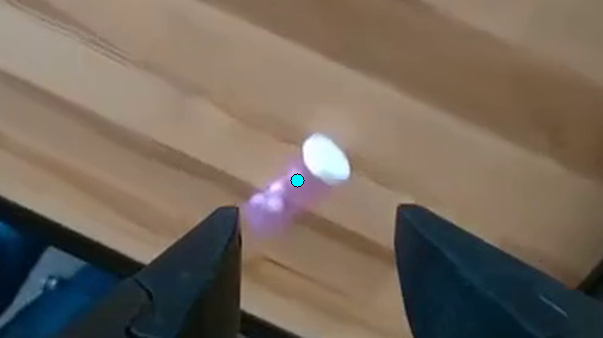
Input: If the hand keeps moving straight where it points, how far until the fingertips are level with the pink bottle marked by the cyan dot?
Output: 19 cm
